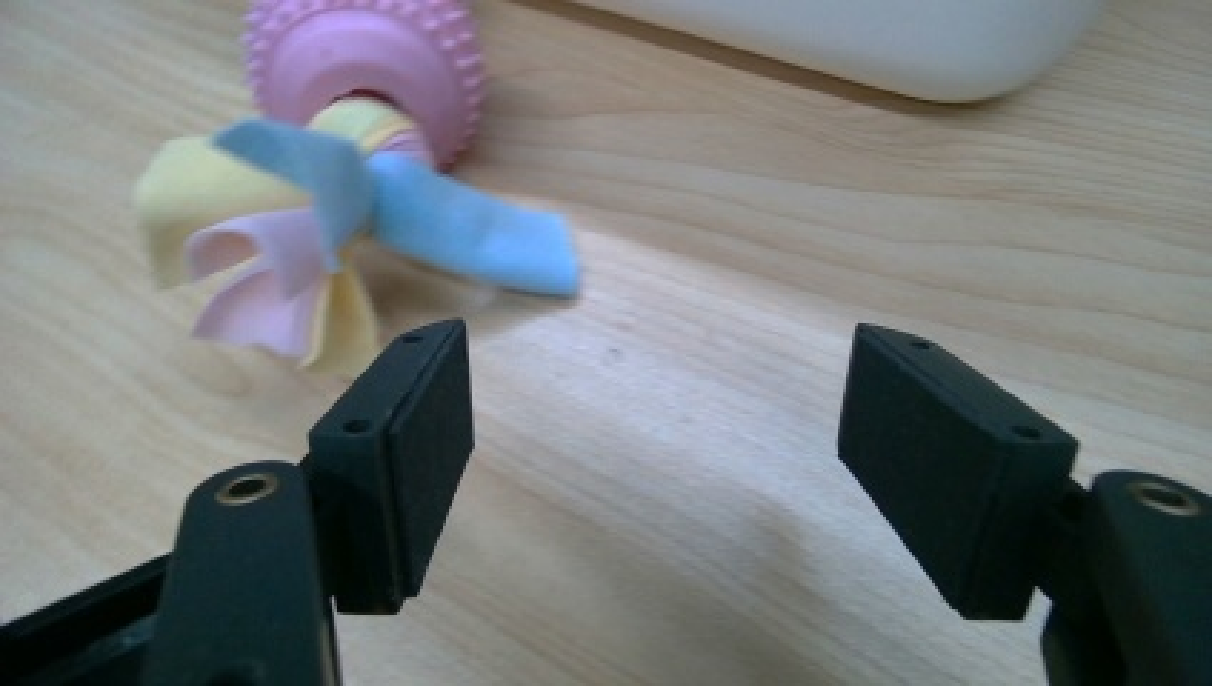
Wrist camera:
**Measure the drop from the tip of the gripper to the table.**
0.025 meters

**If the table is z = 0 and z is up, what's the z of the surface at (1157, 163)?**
0.000 meters

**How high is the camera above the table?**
0.126 meters

